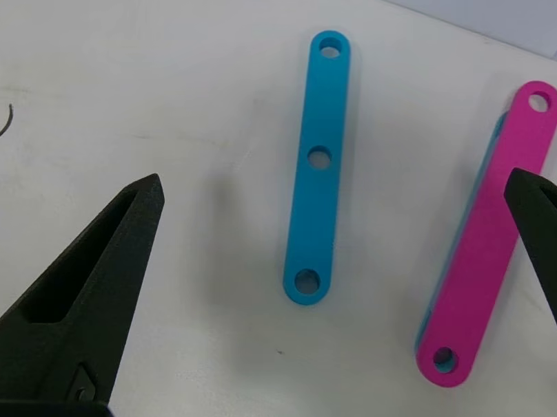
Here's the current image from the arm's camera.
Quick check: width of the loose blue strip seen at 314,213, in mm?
18 mm
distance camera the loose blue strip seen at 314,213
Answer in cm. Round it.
18 cm
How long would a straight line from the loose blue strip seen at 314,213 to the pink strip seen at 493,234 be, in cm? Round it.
7 cm
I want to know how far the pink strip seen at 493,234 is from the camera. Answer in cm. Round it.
17 cm
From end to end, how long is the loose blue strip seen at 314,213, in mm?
118 mm
